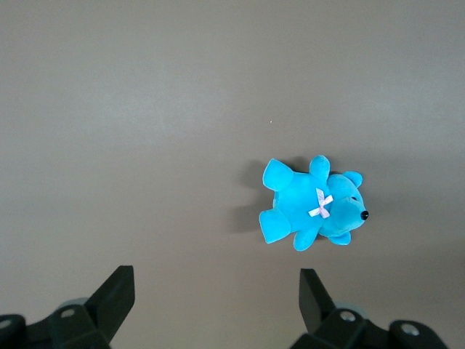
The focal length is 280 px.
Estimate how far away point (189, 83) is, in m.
0.519
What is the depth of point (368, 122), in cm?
51.8
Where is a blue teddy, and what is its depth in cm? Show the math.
Pixel: (314, 203)
Opposite edges: (272, 206), (361, 198)
Span in pixels = sqrt((361 - 272)**2 + (206 - 198)**2) = 89 px
True span ~ 15.6 cm
Depth = focal length * true span / span in pixels = 280 * 15.6 / 89 = 49.1 cm
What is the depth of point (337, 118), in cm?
51.8
